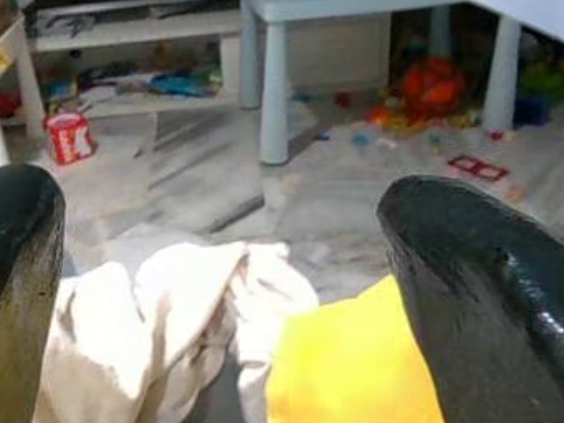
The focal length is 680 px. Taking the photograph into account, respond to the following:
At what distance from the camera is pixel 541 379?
0.068m

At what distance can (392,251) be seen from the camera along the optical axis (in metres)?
0.105

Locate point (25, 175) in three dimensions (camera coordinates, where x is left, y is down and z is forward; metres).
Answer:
(0.034, -0.005, 0.086)

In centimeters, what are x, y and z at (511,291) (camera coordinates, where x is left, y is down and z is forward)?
(-2.3, 0.8, 7.3)

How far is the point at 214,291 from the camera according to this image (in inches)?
15.63

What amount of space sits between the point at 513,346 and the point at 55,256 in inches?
2.27

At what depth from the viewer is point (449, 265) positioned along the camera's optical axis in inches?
3.31

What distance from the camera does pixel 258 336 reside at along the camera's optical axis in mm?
396

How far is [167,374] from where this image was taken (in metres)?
0.373

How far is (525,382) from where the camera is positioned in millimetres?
70

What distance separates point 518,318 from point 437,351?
0.071ft

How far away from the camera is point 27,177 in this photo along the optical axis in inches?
3.36

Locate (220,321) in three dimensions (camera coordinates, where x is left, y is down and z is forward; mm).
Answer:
(37, 65, 401)

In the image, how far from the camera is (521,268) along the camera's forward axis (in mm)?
74
